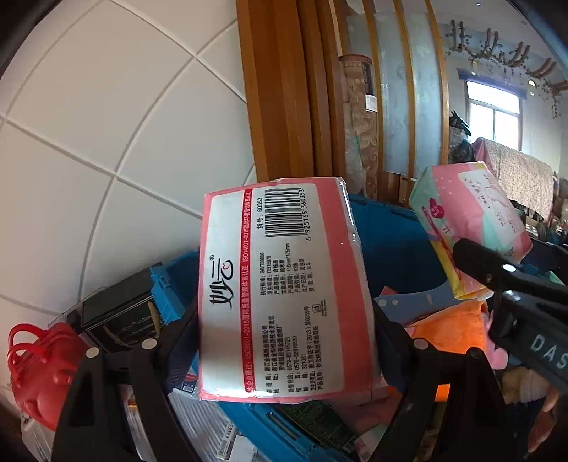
The spot at pixel (427, 285) is less than 21 cm from camera, true? (Y/N)
=> N
How far away from the viewer does the spot at pixel (331, 286) sit, in cm? Number only.
=> 8.8
Looking at this photo, what's the depth of the spot at pixel (361, 210), in cm? Number only.
=> 42.1
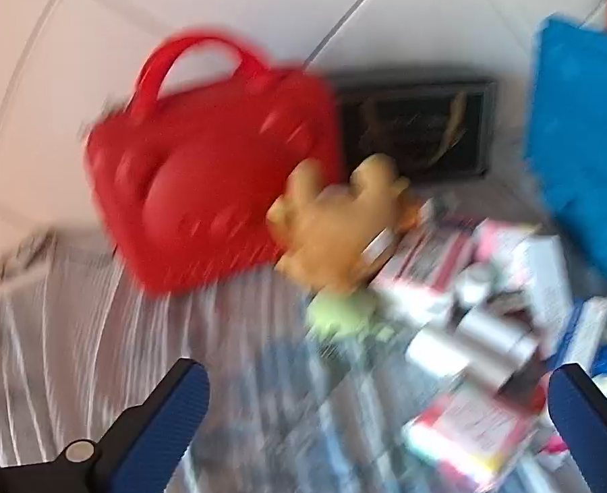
The spot at pixel (465, 164) is less than 90 cm from camera, true? (Y/N)
=> Y
How far away from the viewer does the spot at pixel (402, 247) sit, in cm? Number only.
=> 46.1
Looking at this photo, what's the depth of the spot at pixel (139, 27), in cm? Number only.
=> 53.1
